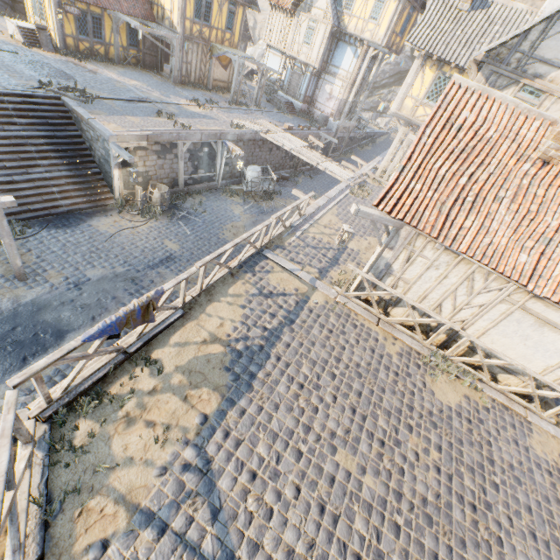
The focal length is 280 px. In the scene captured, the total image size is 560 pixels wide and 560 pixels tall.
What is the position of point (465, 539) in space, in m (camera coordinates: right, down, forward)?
(3.33, 4.67, 5.04)

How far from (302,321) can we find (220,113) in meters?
18.0

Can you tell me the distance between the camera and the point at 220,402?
5.42 metres

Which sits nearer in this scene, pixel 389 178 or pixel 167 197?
pixel 167 197

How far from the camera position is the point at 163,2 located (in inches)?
765

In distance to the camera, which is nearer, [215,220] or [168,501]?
[168,501]

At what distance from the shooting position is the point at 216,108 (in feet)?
66.2

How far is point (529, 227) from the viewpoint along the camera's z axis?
681 centimetres

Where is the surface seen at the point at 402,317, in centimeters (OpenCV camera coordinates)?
(377, 115, 864)

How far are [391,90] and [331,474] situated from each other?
6368 cm

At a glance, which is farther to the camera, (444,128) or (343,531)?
(444,128)

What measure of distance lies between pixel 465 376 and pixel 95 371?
30.1 feet

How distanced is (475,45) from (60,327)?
73.1ft

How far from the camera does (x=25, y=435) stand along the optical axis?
3764 millimetres

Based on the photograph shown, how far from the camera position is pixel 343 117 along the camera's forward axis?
84.9 feet

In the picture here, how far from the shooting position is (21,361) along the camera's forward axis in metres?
7.78

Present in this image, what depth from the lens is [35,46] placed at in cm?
1722

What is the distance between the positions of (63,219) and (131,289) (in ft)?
16.5

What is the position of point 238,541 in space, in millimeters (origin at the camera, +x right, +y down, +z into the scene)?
(-607, 3811, 4086)

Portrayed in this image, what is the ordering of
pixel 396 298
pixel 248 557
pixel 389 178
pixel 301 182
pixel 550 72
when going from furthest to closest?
pixel 301 182
pixel 389 178
pixel 550 72
pixel 396 298
pixel 248 557

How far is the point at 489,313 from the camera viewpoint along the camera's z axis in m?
7.39

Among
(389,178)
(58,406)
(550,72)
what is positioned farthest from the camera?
(389,178)

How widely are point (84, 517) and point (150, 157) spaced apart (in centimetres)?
1453
